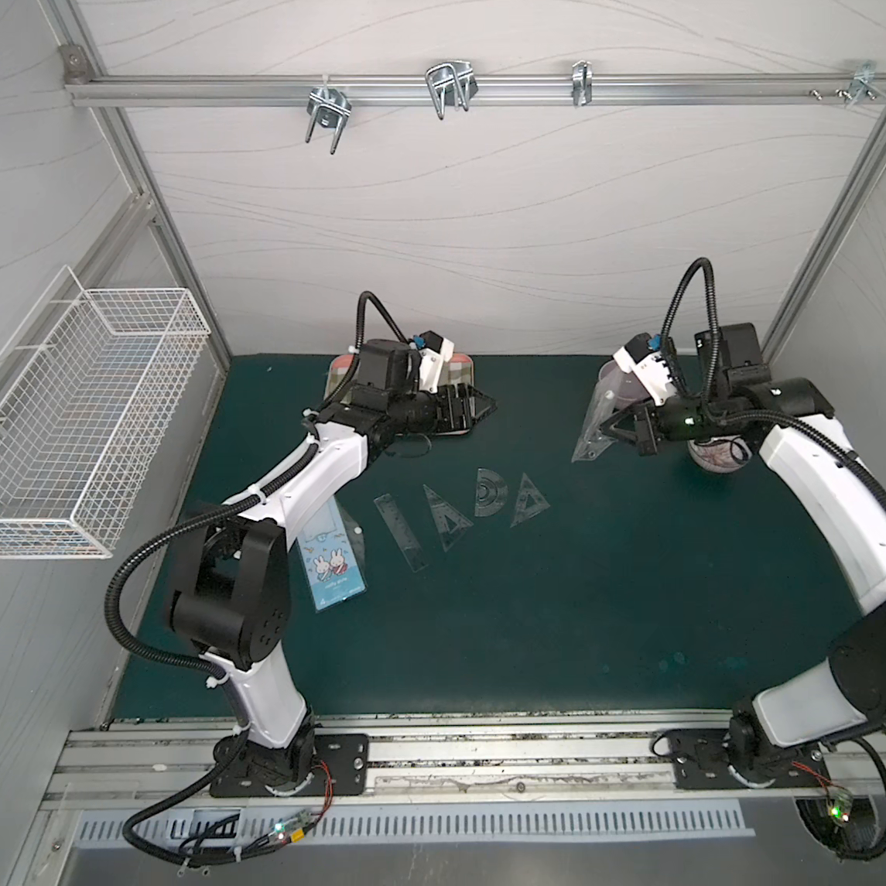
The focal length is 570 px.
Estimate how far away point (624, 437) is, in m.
0.758
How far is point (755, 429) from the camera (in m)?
0.572
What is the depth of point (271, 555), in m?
0.468
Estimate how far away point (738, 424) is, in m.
0.580
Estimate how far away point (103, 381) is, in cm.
76.4
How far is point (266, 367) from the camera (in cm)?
122.3
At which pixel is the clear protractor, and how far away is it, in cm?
(490, 491), 102.9 cm
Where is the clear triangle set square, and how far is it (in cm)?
(528, 510), 100.7 cm
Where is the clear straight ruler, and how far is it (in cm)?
(388, 508), 100.8 cm
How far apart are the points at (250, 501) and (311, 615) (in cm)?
46.4
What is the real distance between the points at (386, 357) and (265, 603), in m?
0.324
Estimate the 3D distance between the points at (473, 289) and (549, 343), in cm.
21.7
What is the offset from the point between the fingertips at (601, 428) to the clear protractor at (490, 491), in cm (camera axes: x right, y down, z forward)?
-15.0, 12.2, 23.6
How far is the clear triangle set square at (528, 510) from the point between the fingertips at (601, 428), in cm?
27.5
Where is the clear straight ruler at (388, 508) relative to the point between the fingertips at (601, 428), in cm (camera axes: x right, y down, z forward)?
-33.3, 14.9, 21.5
